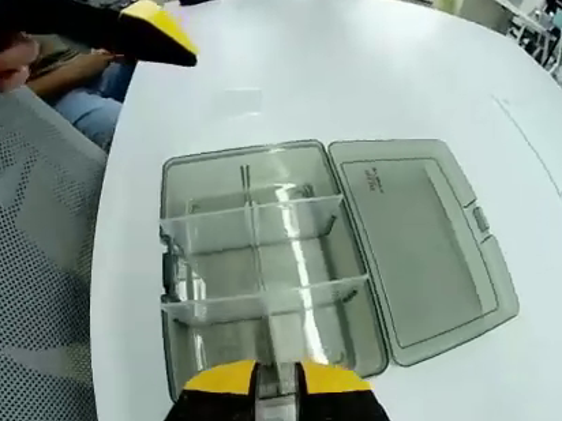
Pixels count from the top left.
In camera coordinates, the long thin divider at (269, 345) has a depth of 0.175 m.
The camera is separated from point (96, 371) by 0.153 m.
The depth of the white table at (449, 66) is 0.412 m.
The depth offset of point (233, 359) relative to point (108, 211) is -0.057 m.
